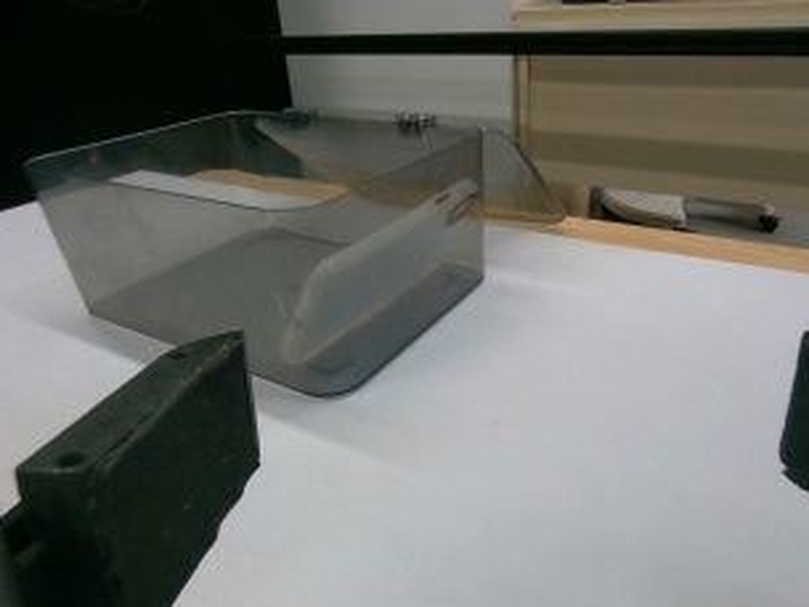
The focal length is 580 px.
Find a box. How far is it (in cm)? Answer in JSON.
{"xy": [282, 226], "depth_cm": 23.7}
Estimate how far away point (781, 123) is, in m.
1.22
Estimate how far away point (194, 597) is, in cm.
19.1
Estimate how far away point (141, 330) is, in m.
0.34
